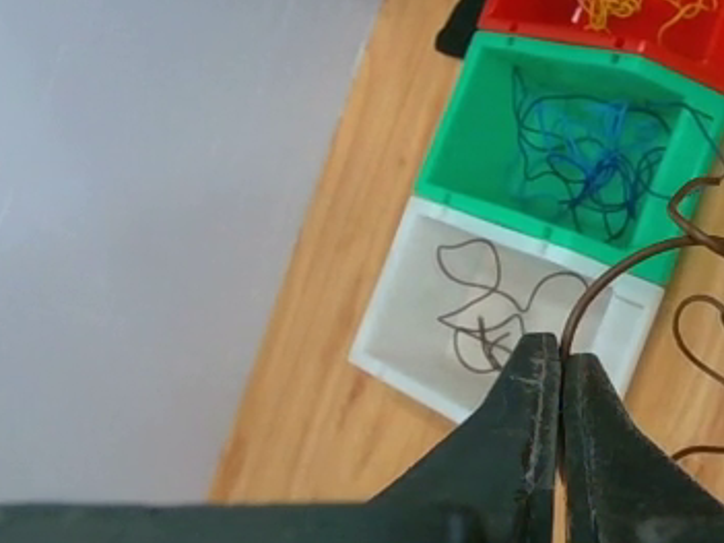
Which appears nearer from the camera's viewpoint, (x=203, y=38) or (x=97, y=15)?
(x=97, y=15)

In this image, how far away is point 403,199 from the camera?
2.409 feet

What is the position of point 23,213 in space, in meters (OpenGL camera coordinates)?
(-0.227, 0.041, -0.682)

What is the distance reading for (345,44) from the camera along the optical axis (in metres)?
0.809

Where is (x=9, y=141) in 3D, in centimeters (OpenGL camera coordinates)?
(-23.1, 8.9, -66.7)

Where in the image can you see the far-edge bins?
[522,213]

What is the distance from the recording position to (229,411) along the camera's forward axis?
0.822m

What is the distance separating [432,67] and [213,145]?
0.613 ft

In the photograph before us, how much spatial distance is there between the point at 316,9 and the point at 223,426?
0.369 meters

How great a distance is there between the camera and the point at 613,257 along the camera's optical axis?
506 millimetres

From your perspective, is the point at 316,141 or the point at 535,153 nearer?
the point at 535,153

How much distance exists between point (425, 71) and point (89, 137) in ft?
0.855

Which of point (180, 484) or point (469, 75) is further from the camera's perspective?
point (180, 484)

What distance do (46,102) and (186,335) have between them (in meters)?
0.214

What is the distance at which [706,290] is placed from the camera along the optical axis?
20.37 inches

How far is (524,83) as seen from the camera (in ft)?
2.018

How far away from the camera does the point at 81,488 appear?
757 millimetres

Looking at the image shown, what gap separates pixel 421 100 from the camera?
2.449 ft
